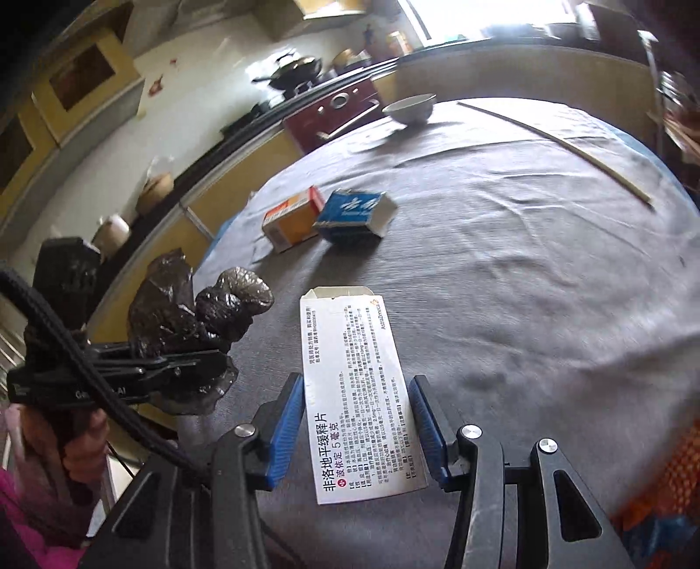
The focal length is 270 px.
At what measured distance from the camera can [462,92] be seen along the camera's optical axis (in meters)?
1.01

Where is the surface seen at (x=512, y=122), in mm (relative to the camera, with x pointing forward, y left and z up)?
(329, -280, 329)

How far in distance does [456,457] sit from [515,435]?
7.4 cm

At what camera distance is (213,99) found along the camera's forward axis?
911 mm

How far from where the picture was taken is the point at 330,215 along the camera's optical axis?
266mm

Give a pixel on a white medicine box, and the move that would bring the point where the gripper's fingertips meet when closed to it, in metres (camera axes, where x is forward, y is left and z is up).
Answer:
(355, 394), offset (-0.018, 0.001, 0.000)

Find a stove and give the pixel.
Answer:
(291, 93)

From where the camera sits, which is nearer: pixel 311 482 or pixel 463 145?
pixel 311 482

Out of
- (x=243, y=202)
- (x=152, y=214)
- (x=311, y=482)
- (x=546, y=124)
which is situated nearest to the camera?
(x=311, y=482)

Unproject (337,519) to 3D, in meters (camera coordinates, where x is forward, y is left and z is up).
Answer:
(0.126, 0.010, -0.128)

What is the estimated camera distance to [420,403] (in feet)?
0.34

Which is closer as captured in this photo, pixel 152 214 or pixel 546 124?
pixel 546 124

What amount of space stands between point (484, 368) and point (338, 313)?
0.09 meters

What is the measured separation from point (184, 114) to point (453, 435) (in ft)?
4.89

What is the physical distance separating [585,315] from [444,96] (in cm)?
155.8

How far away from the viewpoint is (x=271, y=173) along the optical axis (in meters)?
0.73

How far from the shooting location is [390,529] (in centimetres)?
11.1

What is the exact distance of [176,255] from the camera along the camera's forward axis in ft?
0.55

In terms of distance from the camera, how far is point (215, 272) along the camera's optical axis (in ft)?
1.42
